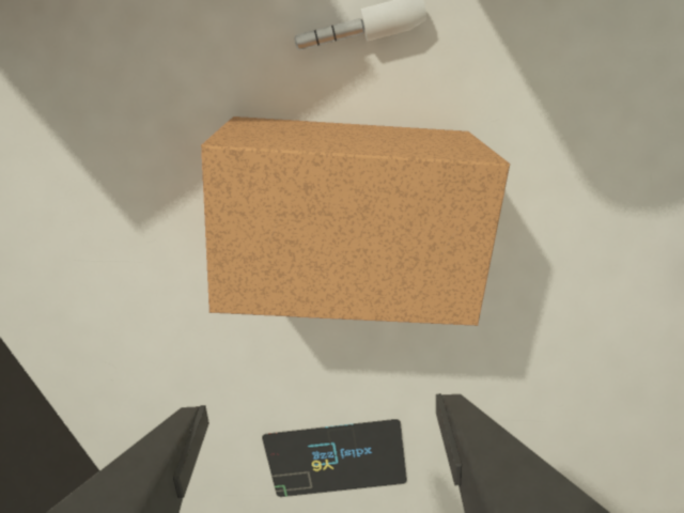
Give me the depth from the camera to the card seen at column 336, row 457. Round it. Approximately 13 in.
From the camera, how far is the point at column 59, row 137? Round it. Close to 10 in.
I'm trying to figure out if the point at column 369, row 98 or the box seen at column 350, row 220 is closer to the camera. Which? The box seen at column 350, row 220 is in front.
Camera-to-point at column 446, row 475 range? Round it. Maybe 13 in.
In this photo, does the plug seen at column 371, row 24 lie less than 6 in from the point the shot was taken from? no
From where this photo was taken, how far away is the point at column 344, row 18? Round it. About 9 in.
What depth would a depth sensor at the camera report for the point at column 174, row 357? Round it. I'd estimate 12 in.
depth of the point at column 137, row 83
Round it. It's roughly 9 in from the lens.
